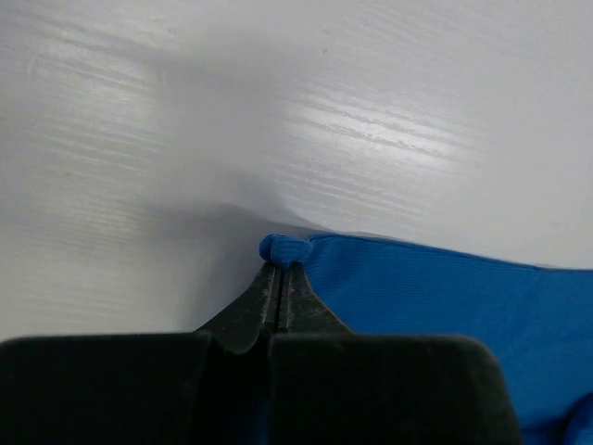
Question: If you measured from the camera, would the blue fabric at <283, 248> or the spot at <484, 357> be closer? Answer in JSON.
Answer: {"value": "spot at <484, 357>"}

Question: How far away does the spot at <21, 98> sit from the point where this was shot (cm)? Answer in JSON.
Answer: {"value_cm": 12.8}

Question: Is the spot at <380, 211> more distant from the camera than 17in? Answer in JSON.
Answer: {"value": false}

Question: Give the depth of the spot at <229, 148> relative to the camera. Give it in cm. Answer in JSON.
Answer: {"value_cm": 15.2}

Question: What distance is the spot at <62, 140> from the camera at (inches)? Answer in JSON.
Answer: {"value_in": 5.3}

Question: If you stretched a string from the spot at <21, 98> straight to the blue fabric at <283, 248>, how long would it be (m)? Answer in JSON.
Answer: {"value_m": 0.110}

